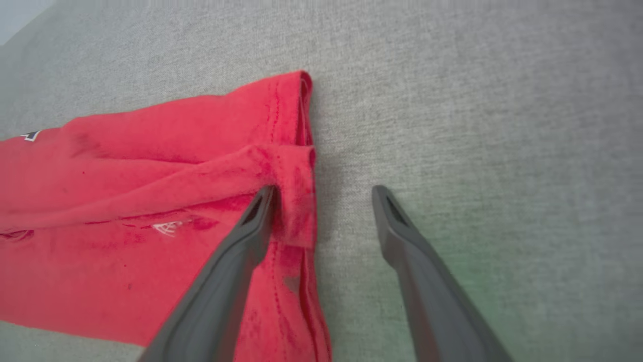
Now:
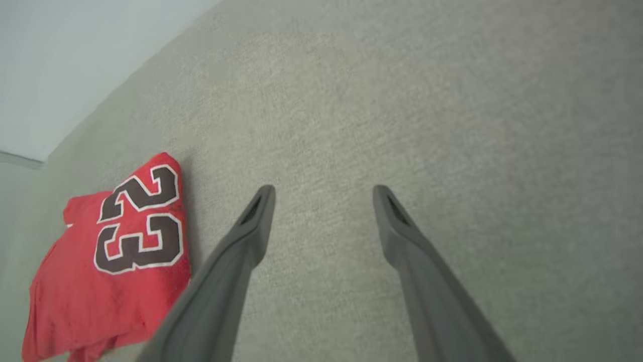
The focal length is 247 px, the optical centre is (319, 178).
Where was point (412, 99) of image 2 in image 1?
[593, 93]
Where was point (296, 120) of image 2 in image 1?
[369, 75]
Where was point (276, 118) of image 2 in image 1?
[333, 63]
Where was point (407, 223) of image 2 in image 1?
on the gripper
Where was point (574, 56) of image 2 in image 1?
out of view
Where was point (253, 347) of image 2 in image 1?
out of view
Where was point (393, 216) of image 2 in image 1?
on the gripper
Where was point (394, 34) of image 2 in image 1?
out of view
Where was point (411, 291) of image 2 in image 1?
on the gripper
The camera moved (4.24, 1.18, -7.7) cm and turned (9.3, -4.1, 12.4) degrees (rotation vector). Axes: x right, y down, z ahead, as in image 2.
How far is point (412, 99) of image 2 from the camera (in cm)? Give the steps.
Match in image 1: (593, 93)
Lens distortion: too large to triangulate
Depth ≈ 16.5 cm
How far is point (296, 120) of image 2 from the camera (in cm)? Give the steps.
Match in image 1: (369, 75)
Lens distortion: small
Without the rotation = (369, 75) rotated by (-9.3, 4.1, -12.4) degrees = (366, 108)
Shift in x = 366 − 296 = 70 px
Pixels from centre = 366 − 319 = 47 px
Depth = (focal length × move right − pixels from centre × move ahead) / shift = (247 × 4.24 − 47 × (-7.7)) / 70 = (1047.28 − (-361.9)) / 70 = 1409.18 / 70 = 20.1 cm
